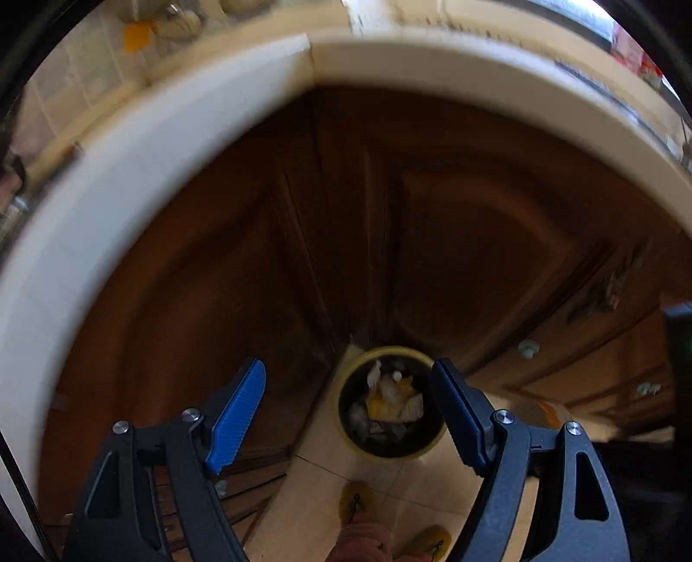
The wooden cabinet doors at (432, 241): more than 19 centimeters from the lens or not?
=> yep
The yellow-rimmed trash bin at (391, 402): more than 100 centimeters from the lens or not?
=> nope
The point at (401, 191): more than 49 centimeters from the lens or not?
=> nope
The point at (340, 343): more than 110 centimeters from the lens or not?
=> nope
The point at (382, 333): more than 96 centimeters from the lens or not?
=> nope
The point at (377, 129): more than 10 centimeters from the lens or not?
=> yep
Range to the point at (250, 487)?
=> 38.6 centimeters
